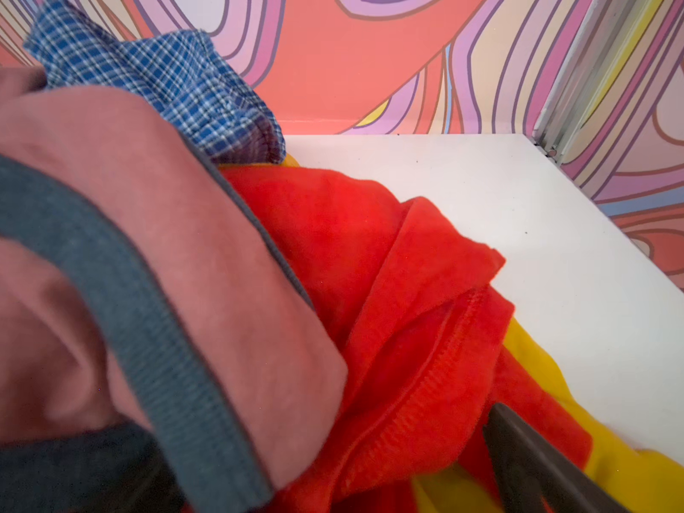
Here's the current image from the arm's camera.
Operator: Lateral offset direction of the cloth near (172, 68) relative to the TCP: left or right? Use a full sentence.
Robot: To center on the cloth near (172, 68), the arm must translate left.
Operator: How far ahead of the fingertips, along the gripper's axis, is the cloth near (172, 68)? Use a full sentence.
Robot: The gripper's remaining advance to be level with the cloth near (172, 68) is 4.4 inches.
